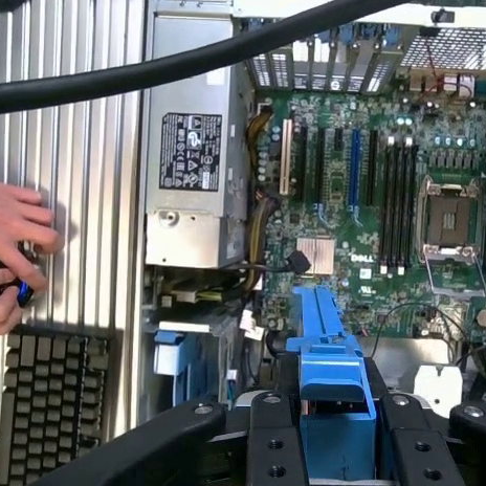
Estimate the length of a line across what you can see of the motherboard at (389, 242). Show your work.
Actual span ≈ 30.2 cm
Endpoints: (387, 336), (395, 83)
Span in pixels = √((395 - 387)² + (336 - 83)²) = 253 px
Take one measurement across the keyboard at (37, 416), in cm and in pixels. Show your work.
Actual span ≈ 11.9 cm
Endpoints: (1, 413), (100, 422)
Span in pixels = √((100 - 1)² + (422 - 413)²) = 99 px
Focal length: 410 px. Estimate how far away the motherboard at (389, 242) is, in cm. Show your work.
Depth = focal length × actual span / span in pixels = 410 × 30.2 / 253 = 48.9 cm
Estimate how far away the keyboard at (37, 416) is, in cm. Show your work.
Depth = focal length × actual span / span in pixels = 410 × 11.9 / 99 = 49.3 cm
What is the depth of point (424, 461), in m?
0.080
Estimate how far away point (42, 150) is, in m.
0.514
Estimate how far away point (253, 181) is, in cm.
49.1
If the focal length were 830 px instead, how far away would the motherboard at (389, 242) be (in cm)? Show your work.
Depth = focal length × actual span / span in pixels = 830 × 30.2 / 253 = 99.1 cm
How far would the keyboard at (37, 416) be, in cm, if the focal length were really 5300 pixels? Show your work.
Depth = focal length × actual span / span in pixels = 5300 × 11.9 / 99 = 637.1 cm
